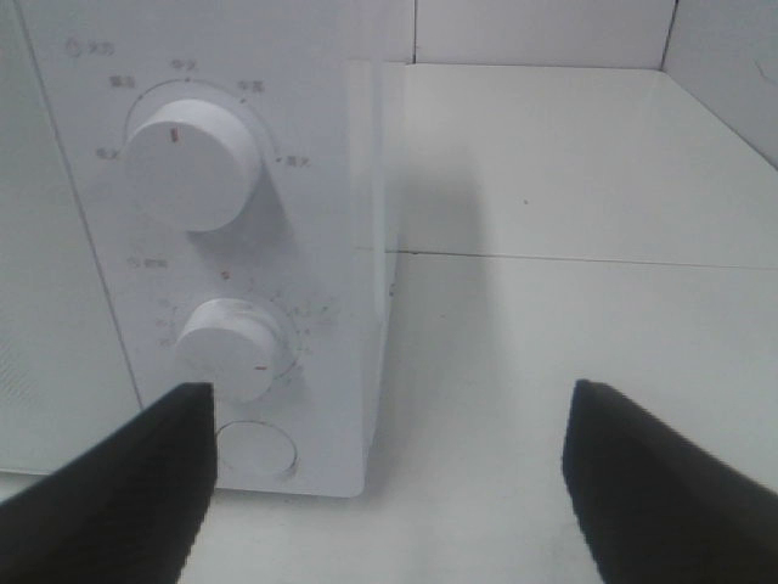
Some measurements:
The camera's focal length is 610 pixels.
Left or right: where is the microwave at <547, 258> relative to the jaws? Right.
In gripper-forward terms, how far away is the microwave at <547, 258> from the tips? About 35.7cm.
